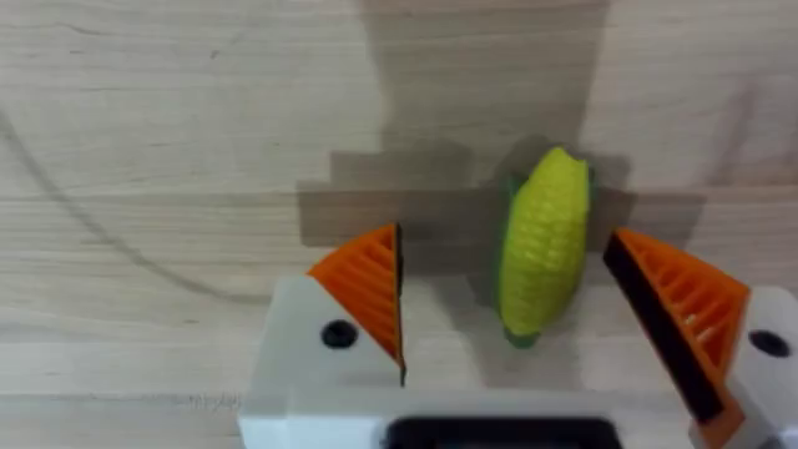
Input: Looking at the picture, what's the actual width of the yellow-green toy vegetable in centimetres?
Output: 3.2
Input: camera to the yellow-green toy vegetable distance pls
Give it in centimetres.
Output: 18.2
